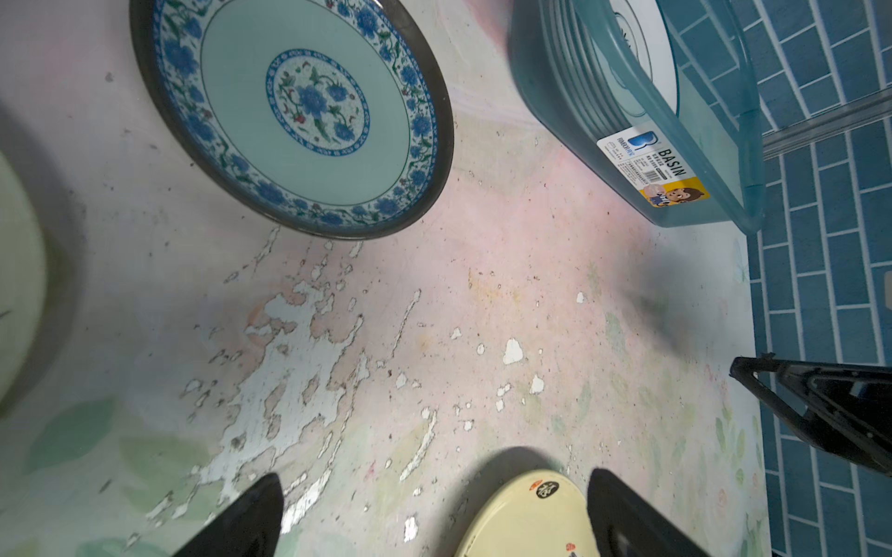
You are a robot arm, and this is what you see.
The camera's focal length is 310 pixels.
Question: Which direction along each gripper axis, and how far, to get the fingertips on the teal floral plate at <298, 91> in mm? Answer in JSON. Use signs: + is right and up and forward.
Answer: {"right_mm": -73, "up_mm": 105, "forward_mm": 133}

Question: The pale yellow plate at <531, 521> sits on which side of the fingers, left or right? Answer in JSON.
Answer: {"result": "right"}

Question: What's the approach distance from the fingertips to the pale yellow plate at <531, 521> in mm? Answer in JSON.
Answer: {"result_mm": 72}

